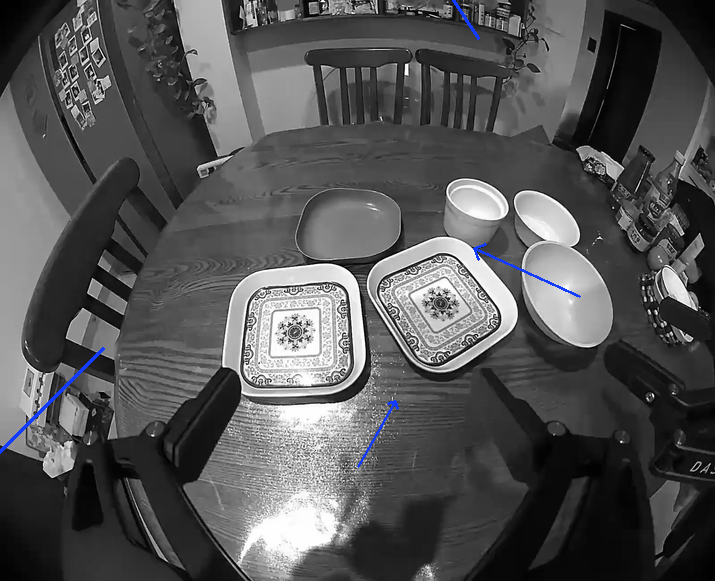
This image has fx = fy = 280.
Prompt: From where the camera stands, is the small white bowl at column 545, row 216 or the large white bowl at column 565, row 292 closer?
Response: The large white bowl.

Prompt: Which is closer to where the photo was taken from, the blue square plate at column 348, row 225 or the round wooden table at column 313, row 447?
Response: The round wooden table.

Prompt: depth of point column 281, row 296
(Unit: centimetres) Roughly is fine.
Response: 31 centimeters.

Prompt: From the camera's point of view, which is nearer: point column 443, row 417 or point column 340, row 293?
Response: Point column 443, row 417.

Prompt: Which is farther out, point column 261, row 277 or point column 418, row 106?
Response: Point column 418, row 106.

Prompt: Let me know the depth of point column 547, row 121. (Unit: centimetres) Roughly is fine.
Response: 110 centimeters.

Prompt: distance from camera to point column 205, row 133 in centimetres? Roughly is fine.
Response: 108 centimeters.

